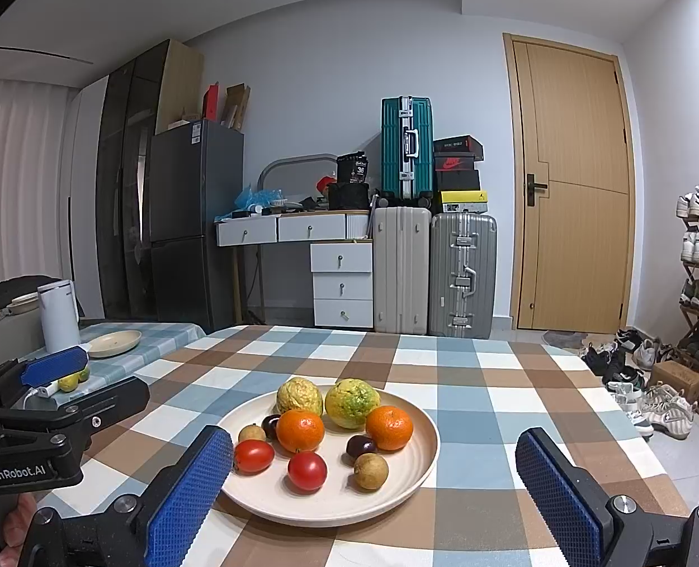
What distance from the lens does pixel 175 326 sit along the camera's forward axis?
3.498 feet

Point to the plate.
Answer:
[416, 471]

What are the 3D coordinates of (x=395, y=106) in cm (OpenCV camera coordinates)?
(23.5, -101.3, 174.8)

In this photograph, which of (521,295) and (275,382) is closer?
(275,382)

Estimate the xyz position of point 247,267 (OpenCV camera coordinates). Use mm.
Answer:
(-757, -130, 2483)

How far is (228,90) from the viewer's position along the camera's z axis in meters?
2.376

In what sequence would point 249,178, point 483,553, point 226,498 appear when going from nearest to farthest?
point 483,553
point 226,498
point 249,178

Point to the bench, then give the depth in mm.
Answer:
(470, 564), 148 mm

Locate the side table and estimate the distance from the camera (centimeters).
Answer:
[158,338], 94.2 centimeters

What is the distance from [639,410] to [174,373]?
4.658 ft

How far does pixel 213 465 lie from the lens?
88mm

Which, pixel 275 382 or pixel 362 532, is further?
pixel 275 382

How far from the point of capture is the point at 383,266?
1846mm

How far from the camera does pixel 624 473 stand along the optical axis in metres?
0.195

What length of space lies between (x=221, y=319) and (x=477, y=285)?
1.635 metres

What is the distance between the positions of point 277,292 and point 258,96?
1581 millimetres

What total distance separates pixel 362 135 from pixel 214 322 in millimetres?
1609

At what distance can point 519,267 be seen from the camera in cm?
213.6

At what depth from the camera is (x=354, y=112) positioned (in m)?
2.229

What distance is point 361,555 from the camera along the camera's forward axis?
0.165 meters
